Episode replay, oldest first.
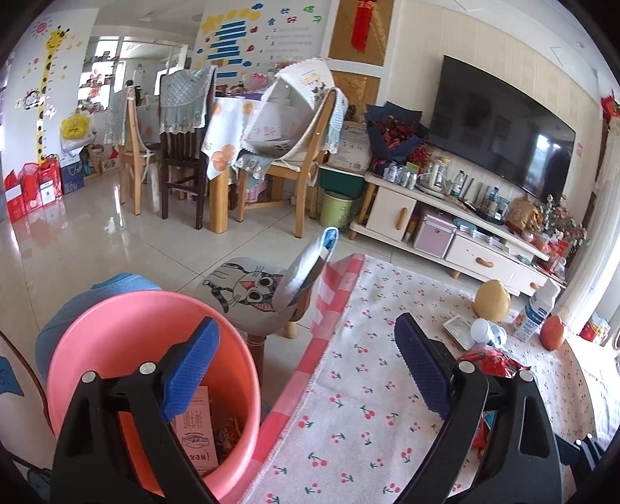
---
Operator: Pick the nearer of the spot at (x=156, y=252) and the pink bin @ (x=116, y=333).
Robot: The pink bin @ (x=116, y=333).
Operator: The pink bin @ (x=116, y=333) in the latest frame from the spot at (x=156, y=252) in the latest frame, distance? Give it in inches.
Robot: Approximately 42.9 in.
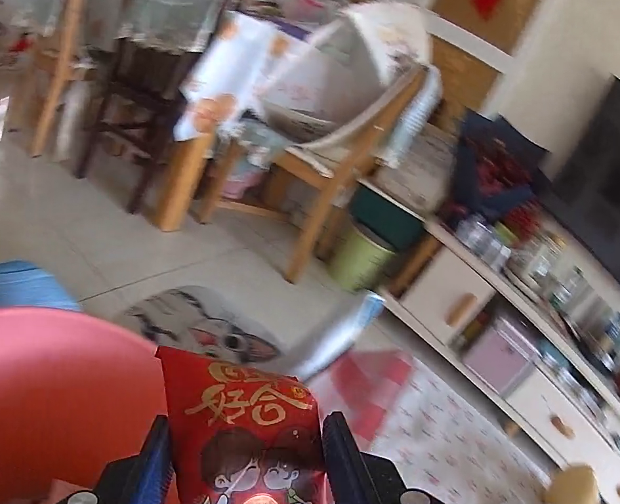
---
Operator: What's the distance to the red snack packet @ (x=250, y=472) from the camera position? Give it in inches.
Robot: Approximately 3.7 in.
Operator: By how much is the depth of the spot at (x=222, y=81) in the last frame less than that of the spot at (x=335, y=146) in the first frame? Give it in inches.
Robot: 8.7 in.
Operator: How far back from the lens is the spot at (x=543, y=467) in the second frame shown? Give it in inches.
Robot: Approximately 51.1 in.
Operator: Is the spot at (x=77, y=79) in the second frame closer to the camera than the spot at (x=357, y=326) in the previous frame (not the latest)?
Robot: No.
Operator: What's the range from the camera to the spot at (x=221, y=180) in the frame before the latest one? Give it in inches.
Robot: Approximately 46.6 in.
